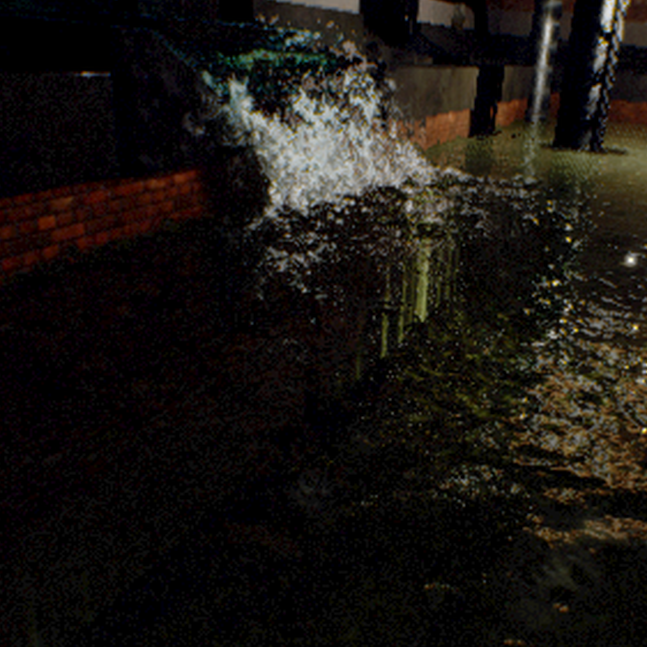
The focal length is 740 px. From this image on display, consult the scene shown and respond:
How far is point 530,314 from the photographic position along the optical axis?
14.2 meters

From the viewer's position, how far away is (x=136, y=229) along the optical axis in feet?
19.7

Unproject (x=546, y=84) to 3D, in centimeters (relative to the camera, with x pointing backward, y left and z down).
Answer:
(-1736, -542, -564)

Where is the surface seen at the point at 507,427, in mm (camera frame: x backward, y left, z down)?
(-11264, -2971, 1667)

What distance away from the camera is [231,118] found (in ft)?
21.9

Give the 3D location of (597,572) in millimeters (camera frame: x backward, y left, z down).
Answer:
(-8444, -3387, 3065)

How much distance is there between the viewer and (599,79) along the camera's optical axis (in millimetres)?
12387

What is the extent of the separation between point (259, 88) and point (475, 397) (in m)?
6.03

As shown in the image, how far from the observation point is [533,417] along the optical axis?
458 inches

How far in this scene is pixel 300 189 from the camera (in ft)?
26.9

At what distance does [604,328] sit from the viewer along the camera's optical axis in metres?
15.5

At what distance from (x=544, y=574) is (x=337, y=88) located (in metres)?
6.09

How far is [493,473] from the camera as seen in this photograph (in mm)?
10009

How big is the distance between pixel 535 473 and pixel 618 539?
5.22ft

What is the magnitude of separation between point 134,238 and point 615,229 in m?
17.6

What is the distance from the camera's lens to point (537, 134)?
17756 millimetres
